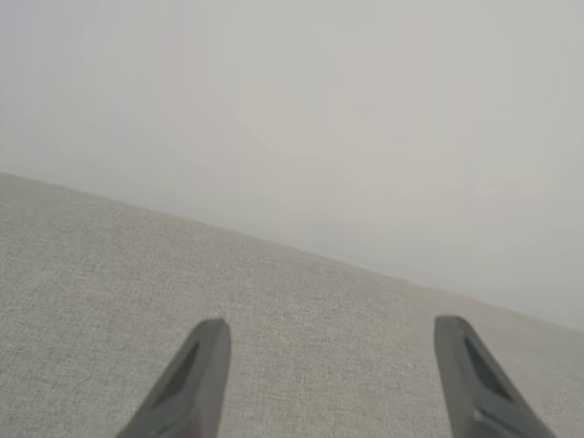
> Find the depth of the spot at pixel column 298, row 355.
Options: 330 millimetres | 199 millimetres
330 millimetres
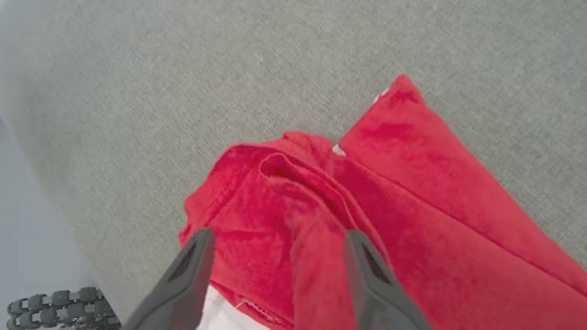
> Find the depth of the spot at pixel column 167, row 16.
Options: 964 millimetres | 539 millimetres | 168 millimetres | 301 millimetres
301 millimetres
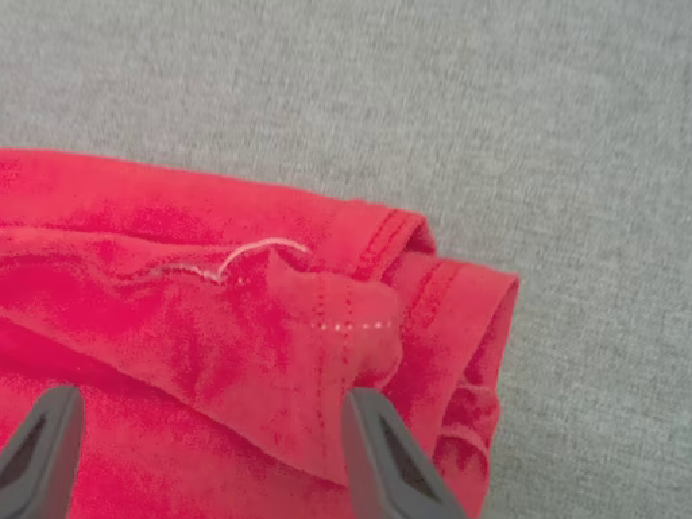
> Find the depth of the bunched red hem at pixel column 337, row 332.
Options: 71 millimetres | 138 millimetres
138 millimetres
